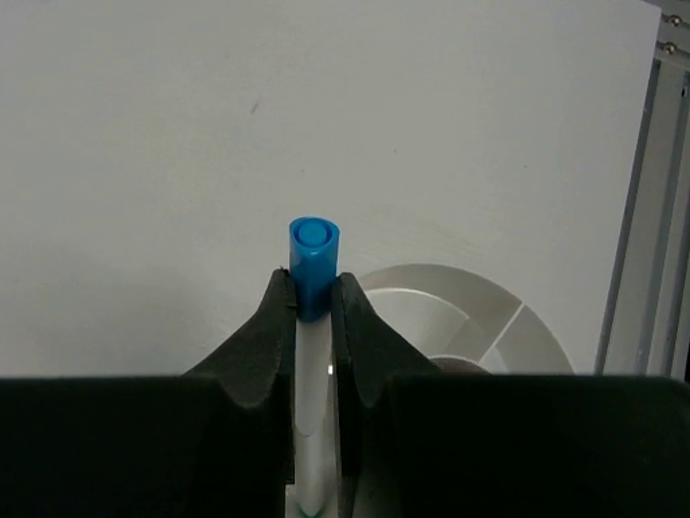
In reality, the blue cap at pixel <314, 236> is 1.1cm wide.
